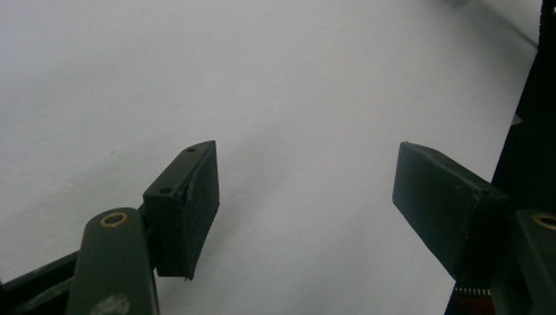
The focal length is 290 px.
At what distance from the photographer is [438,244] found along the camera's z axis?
3.25 inches

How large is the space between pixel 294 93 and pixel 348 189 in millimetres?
70

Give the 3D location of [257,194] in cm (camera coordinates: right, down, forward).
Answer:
(-1.1, 2.0, 15.1)

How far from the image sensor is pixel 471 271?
0.242 ft

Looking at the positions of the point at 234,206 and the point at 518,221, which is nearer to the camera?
the point at 518,221

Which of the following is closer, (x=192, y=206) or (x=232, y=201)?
(x=192, y=206)

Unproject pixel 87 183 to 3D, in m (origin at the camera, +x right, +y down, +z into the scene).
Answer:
(-0.085, 0.011, 0.125)

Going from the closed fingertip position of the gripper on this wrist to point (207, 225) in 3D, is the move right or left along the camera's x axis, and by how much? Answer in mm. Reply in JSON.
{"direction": "left", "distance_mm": 32}

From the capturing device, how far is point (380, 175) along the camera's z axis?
18.6 centimetres

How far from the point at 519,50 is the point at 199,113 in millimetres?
384

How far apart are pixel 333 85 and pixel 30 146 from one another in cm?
17.4

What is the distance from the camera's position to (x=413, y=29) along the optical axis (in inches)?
10.61

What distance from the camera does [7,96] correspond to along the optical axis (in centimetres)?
12.8

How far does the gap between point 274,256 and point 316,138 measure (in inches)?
3.01

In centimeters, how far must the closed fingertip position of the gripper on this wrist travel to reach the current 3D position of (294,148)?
5.9

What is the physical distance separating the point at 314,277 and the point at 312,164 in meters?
0.063

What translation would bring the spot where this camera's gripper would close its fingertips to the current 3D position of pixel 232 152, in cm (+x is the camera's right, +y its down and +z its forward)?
(-3.5, -0.5, 4.4)

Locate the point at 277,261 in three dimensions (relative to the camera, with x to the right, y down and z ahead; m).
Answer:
(0.000, 0.052, 0.141)

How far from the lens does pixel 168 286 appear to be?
0.121 m

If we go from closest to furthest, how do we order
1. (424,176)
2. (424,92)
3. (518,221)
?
1. (518,221)
2. (424,176)
3. (424,92)

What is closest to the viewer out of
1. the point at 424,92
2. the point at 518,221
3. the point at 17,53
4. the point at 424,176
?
the point at 518,221

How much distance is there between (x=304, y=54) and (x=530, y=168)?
0.231 metres

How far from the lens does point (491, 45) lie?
31.1 centimetres

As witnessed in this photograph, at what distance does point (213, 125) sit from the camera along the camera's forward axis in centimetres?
15.8

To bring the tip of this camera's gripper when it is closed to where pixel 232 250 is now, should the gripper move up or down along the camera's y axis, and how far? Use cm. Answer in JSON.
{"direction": "down", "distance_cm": 4.2}

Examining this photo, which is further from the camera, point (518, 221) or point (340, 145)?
point (340, 145)

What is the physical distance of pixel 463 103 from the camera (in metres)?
0.252
